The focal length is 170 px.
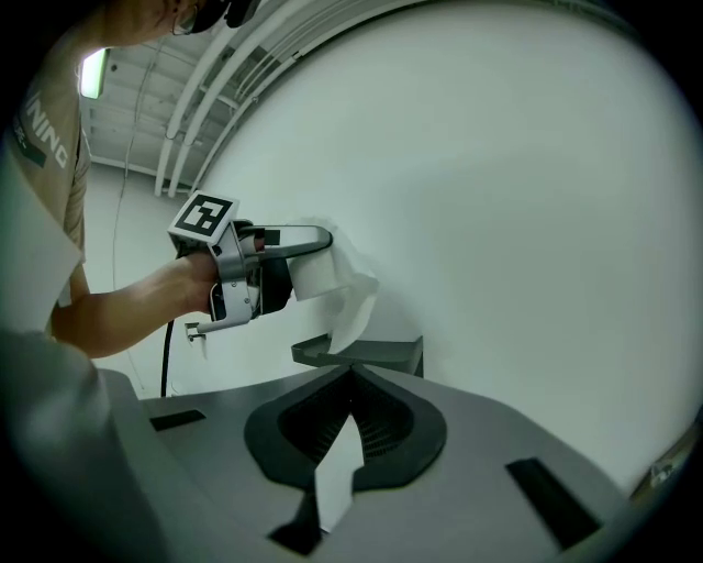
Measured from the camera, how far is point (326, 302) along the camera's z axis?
1.005ft

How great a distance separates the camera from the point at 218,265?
0.447ft

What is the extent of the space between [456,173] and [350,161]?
0.672 feet

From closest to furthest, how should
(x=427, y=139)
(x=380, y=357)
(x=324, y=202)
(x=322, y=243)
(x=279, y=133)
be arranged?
1. (x=380, y=357)
2. (x=322, y=243)
3. (x=427, y=139)
4. (x=324, y=202)
5. (x=279, y=133)

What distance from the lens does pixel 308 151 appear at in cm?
36.9

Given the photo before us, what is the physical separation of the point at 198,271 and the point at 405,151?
353mm

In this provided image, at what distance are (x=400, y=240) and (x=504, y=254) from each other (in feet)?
0.487

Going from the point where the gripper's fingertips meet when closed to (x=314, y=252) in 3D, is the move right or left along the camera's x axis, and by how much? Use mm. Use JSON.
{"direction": "left", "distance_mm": 39}

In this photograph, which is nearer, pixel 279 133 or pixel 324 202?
pixel 324 202

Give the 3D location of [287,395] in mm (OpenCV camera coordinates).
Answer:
(-29, 52, 64)

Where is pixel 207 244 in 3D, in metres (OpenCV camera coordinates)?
(-0.148, -0.037, 0.135)

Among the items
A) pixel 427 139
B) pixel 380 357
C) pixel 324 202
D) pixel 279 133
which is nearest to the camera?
pixel 380 357

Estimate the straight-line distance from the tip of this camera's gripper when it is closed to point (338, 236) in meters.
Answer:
0.145

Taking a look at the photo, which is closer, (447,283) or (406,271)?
(447,283)

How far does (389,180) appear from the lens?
10.10 inches

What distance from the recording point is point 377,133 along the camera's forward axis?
0.271 m

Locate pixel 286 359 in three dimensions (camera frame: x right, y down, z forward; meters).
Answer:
(-0.159, 0.188, 0.361)

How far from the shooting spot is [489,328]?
0.177 metres

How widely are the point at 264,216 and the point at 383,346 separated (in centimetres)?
47.3

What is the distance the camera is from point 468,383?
183 millimetres

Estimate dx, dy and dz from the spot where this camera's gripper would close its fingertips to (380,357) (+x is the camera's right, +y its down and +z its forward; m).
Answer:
(0.037, 0.030, 0.062)

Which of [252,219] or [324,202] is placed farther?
[252,219]

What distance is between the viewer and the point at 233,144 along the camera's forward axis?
81.6 centimetres

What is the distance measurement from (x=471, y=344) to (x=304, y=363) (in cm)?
22.5

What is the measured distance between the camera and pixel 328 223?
0.203 metres

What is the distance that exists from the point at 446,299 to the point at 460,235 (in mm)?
90

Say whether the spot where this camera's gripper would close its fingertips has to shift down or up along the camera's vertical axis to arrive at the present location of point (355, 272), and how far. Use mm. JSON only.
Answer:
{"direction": "up", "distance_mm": 63}
